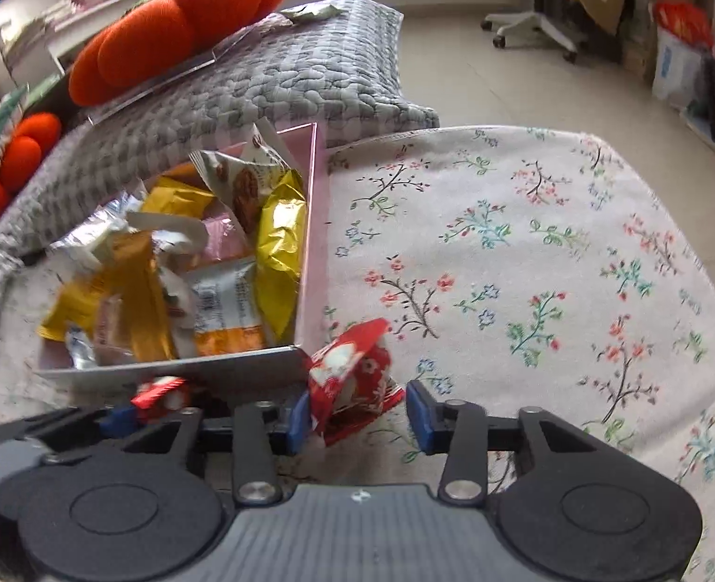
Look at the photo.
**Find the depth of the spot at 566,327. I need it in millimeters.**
182 millimetres

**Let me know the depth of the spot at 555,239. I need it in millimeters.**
216 millimetres

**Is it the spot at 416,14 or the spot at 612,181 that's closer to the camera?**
the spot at 612,181

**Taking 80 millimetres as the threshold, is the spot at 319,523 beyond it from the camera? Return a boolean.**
false

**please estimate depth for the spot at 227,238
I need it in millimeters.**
232 millimetres

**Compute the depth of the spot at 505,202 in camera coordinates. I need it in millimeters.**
243 millimetres

